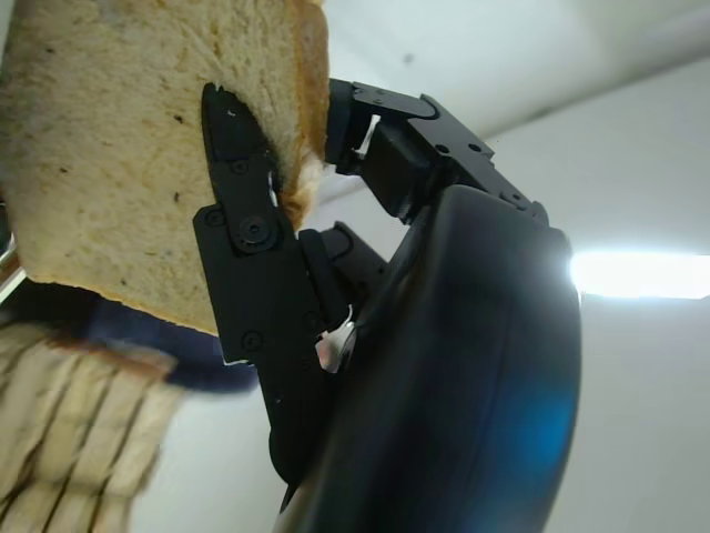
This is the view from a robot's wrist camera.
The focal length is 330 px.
Tell me how far into the scene the point at <271, 383> sits, measured from the camera. Use cm.
7.0 centimetres
Range to the point at <286, 402> in cm?
6.9 centimetres
